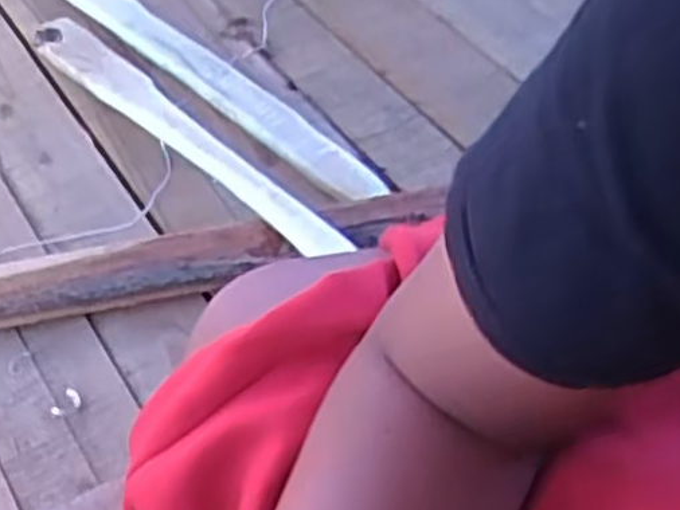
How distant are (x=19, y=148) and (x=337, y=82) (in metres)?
0.299

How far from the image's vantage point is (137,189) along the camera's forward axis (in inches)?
30.51

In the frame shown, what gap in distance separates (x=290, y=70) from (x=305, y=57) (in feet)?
0.073

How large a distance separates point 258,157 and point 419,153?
0.144 meters

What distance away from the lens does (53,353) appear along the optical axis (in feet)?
2.097

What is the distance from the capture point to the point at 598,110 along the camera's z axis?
0.871 ft

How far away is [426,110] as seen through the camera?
871 mm

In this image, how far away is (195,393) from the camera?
1.503 ft

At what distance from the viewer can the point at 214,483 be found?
0.438 metres

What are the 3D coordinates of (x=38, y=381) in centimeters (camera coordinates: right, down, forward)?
(-21.5, 9.0, 62.6)

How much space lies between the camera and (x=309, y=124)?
820 millimetres

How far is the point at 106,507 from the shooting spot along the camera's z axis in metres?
0.547

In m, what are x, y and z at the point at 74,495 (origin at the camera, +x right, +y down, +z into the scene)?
(-0.170, 0.155, 0.561)

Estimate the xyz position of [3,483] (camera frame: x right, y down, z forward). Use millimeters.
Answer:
(-220, 149, 566)

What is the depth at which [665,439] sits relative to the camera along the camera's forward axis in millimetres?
403

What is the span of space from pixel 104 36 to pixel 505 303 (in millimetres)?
681
